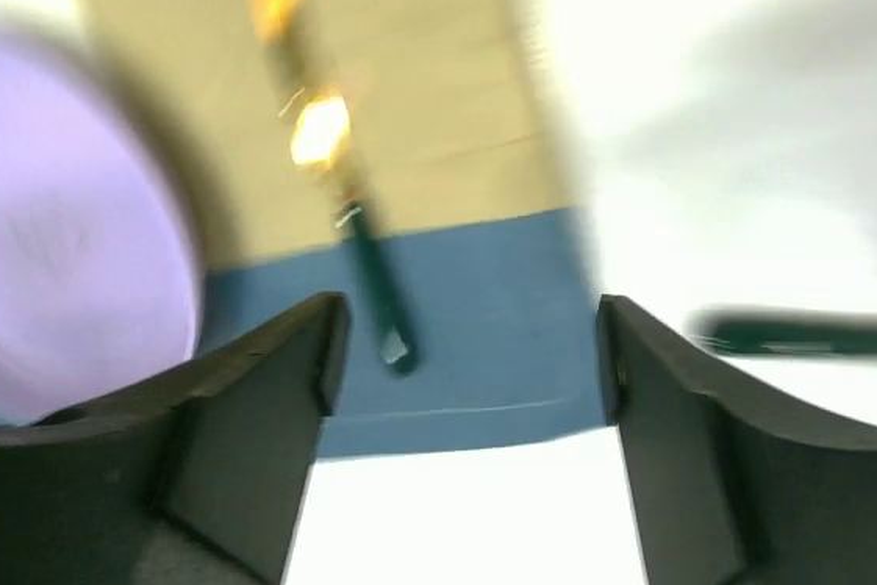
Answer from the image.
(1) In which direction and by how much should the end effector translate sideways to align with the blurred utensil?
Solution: For the blurred utensil: 0.131 m right.
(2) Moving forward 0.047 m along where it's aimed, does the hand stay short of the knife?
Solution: Yep
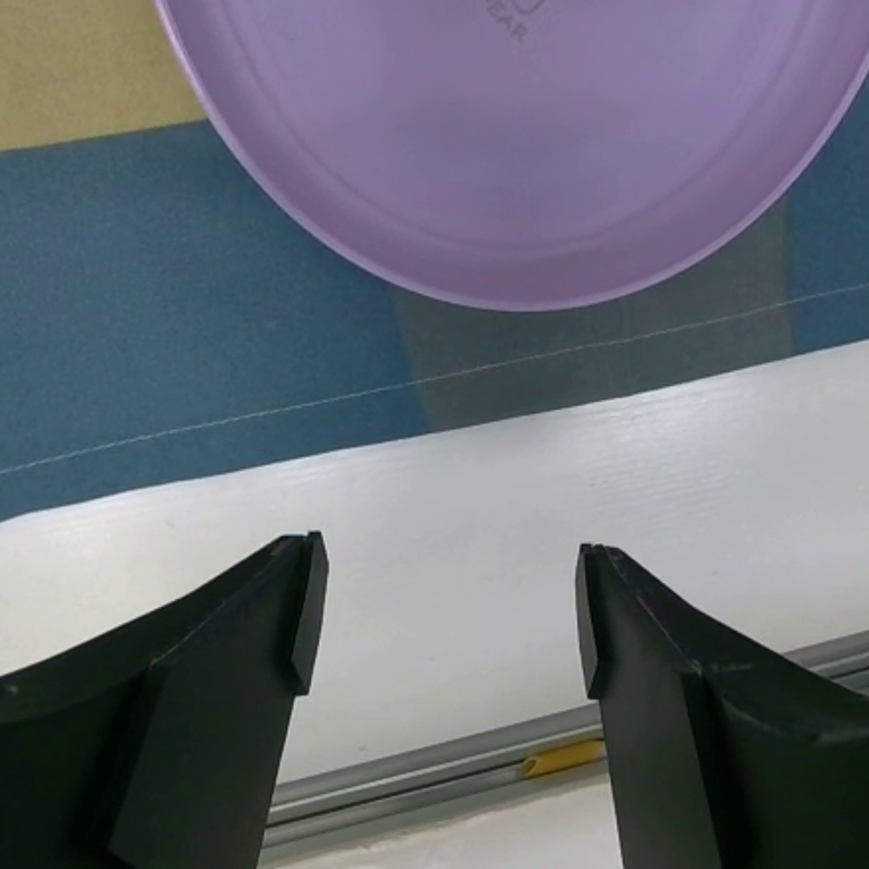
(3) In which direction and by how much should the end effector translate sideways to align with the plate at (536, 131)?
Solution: For the plate at (536, 131): 0.023 m right.
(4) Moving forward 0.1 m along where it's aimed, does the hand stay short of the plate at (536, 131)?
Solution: Yep
